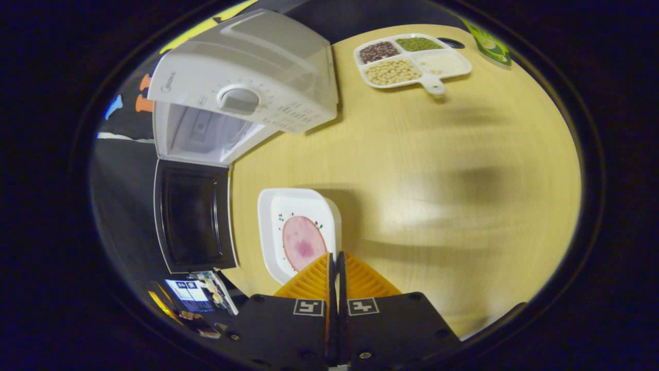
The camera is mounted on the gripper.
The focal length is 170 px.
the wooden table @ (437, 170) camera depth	14 centimeters
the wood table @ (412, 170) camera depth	16 centimeters
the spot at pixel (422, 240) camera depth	14 centimeters
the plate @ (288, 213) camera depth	22 centimeters
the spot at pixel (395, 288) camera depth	8 centimeters
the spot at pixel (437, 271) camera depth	13 centimeters
